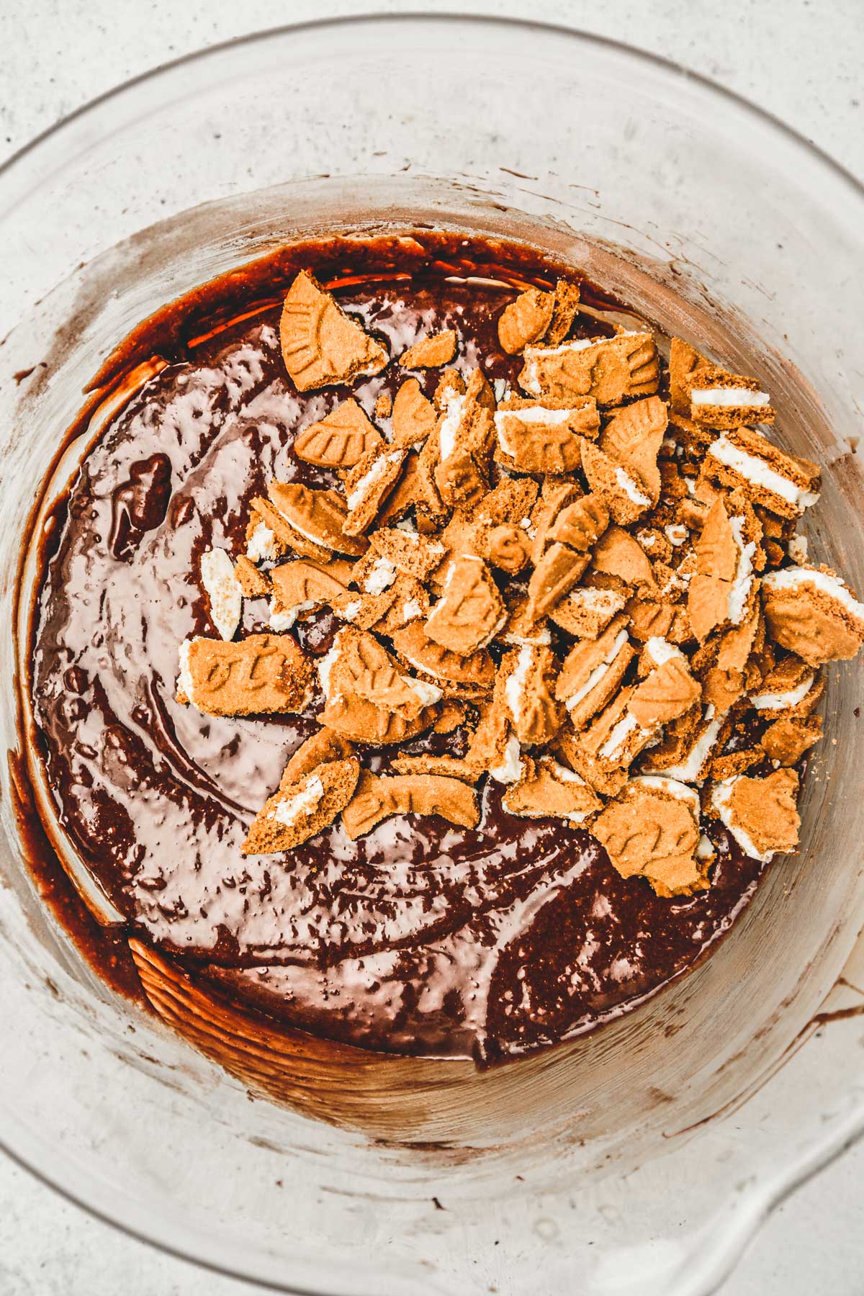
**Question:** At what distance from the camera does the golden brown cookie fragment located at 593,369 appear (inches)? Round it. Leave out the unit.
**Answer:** 8

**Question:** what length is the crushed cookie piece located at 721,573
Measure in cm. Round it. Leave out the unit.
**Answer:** 3

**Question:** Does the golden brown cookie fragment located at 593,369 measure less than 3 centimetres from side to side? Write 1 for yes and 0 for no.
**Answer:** 1

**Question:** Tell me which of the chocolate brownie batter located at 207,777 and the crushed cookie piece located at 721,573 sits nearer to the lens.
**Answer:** crushed cookie piece

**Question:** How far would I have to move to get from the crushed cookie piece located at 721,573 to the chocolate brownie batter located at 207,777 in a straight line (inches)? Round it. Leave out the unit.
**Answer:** 5

